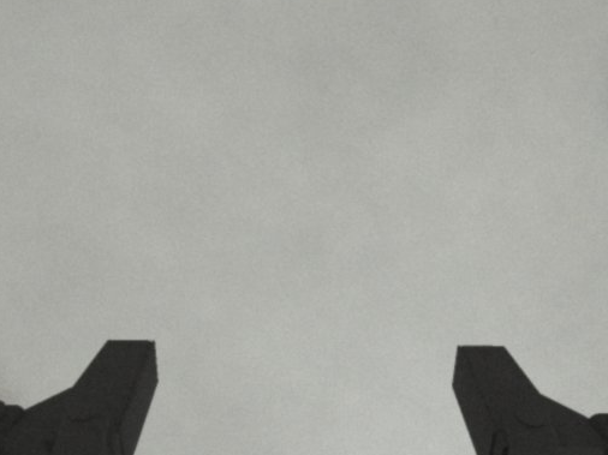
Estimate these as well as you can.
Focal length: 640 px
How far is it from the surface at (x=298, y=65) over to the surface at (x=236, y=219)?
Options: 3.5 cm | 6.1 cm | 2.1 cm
6.1 cm
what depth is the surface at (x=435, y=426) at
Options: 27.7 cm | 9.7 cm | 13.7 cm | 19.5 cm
27.7 cm
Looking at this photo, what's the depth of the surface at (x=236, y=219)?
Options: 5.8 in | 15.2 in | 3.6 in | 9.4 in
9.4 in
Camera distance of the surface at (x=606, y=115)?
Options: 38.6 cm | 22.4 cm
22.4 cm
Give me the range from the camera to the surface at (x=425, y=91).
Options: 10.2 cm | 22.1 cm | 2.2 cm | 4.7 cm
22.1 cm
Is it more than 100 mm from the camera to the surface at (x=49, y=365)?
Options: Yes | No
Yes
